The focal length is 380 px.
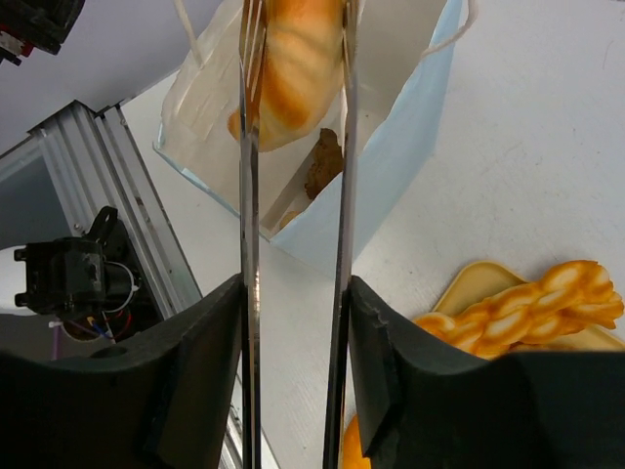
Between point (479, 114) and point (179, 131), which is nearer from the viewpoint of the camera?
point (179, 131)

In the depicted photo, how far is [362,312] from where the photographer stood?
105 mm

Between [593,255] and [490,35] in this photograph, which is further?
[490,35]

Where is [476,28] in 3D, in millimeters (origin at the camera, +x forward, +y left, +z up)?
(499, -215, 279)

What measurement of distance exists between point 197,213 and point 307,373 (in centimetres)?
25.7

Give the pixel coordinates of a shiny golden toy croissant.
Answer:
(294, 79)

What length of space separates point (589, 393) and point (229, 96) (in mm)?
301

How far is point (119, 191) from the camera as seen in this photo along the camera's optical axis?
1.850 feet

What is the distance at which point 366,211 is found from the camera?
0.358 metres

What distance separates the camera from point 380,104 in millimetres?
485

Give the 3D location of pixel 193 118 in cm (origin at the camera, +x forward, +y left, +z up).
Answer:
(27.1, 8.5, 8.6)

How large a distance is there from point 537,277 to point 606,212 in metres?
0.108

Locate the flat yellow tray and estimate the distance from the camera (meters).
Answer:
(451, 285), 0.432 meters

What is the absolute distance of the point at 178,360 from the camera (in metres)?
0.074

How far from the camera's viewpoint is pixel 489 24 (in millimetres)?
495

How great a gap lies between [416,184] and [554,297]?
194 mm

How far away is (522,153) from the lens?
456mm

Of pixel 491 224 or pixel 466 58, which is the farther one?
pixel 466 58

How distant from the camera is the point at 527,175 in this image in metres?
0.450
